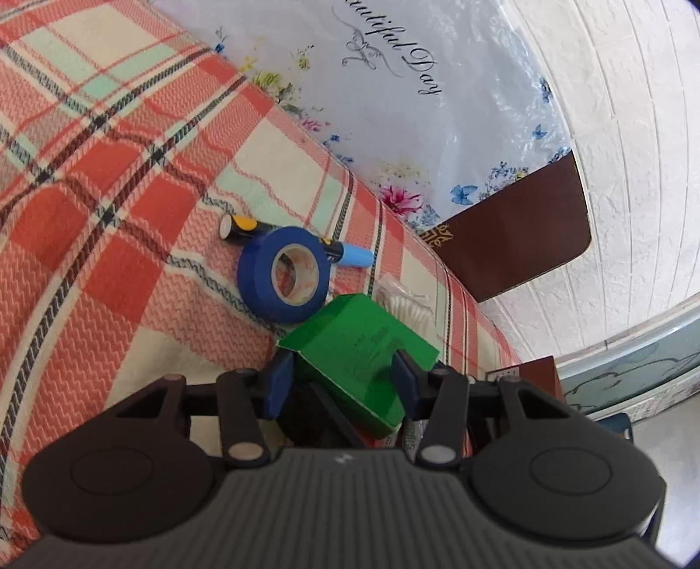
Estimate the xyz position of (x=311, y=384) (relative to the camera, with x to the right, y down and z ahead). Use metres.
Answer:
(-0.013, 0.045, 0.139)

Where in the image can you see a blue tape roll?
(282, 274)

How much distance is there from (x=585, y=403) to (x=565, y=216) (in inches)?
46.45

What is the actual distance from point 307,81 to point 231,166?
14.0 centimetres

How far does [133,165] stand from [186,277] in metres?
0.066

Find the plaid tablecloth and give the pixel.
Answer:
(110, 184)

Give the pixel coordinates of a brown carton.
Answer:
(538, 377)

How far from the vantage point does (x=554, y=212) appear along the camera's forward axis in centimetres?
35.5

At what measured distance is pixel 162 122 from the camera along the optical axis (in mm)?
155

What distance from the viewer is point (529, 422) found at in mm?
64

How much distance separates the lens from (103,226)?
11.7cm

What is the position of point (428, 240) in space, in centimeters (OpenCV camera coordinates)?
(11.6, -5.4, 41.8)

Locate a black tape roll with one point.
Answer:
(306,416)

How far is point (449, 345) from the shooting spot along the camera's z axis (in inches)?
13.87

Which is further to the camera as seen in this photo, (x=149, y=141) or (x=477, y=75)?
(x=477, y=75)

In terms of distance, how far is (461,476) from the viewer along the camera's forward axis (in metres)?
0.053

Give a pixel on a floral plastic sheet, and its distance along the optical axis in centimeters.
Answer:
(394,88), 26.1 centimeters

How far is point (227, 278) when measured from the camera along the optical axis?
165 mm

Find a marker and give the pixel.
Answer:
(355, 256)

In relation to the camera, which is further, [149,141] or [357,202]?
[357,202]

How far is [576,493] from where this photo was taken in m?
0.039

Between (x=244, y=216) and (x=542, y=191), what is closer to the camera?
(x=244, y=216)
